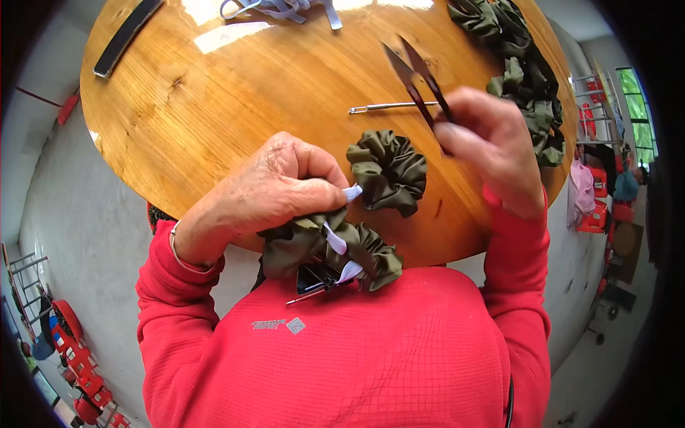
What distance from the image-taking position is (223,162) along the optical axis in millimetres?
208

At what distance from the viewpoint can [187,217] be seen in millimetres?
153

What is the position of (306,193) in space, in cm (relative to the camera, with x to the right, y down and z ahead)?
(-1.4, -1.3, 14.2)

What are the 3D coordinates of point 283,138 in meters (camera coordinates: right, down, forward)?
(-0.032, -0.052, 0.147)

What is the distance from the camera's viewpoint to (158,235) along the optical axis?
0.179 m

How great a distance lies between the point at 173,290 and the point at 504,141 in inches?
12.58

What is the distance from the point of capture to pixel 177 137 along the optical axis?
0.648 ft

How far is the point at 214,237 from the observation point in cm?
15.5

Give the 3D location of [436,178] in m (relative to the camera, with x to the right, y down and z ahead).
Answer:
(0.127, -0.041, 0.235)

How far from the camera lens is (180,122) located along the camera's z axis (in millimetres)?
195

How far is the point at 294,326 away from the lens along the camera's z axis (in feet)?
0.531

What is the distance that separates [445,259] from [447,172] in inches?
4.25

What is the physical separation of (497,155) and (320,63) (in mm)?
198

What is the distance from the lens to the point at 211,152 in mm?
205

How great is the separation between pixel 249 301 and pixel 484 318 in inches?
9.61

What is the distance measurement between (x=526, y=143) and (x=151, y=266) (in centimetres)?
35.1

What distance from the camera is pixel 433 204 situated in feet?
0.775
